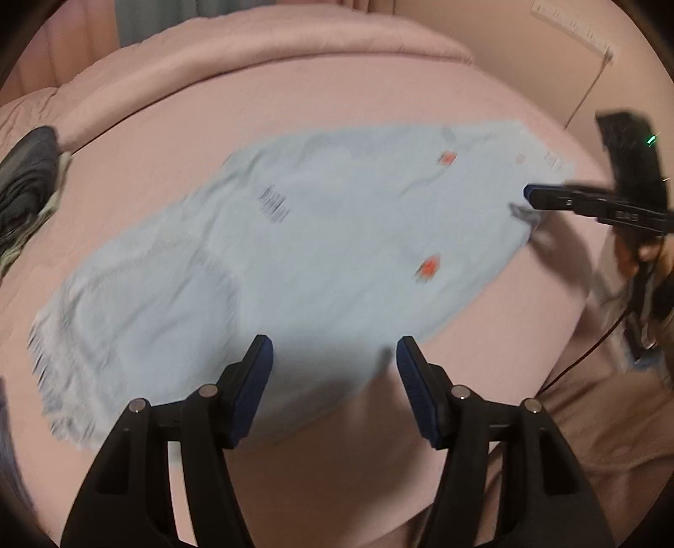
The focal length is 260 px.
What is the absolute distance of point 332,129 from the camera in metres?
0.249

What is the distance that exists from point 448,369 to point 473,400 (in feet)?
0.269

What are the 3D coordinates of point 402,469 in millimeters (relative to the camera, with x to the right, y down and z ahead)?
(36, 110, 113)

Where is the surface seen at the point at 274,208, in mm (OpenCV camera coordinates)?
(-50, -52, 190)

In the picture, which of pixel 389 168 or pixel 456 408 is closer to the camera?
pixel 456 408

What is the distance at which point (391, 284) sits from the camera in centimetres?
16.8

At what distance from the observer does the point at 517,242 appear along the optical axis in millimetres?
195

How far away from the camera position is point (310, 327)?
15.0 cm

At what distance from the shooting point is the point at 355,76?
34.0 cm

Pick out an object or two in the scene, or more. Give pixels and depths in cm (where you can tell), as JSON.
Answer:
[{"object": "wall socket strip", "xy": [576, 30]}, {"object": "rolled pink duvet", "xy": [274, 55]}, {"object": "pink bed", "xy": [294, 105], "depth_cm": 27.3}]

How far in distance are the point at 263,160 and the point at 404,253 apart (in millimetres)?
150

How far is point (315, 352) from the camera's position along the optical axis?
0.143 m

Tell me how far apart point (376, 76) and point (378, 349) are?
1.447 ft

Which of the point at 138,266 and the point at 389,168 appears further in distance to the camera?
the point at 389,168

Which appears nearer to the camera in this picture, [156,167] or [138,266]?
[138,266]

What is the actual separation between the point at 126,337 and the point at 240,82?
40.6 centimetres

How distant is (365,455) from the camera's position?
117 millimetres

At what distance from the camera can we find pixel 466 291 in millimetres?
171
